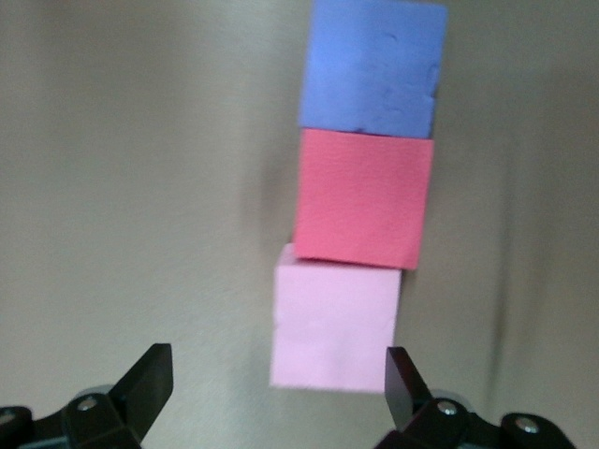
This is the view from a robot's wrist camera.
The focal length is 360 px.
Prompt: What width must the gripper clear to close on the pink block at pixel <362, 182>? Answer in cm. Use a full sentence.
Response: Side to side, the width of the pink block at pixel <362, 182> is about 6.0 centimetres.

Prompt: If I'm looking through this camera, how far away is the pink block at pixel <362, 182>? Answer in cm. Use a full sentence.
Response: The depth of the pink block at pixel <362, 182> is 17.0 centimetres.

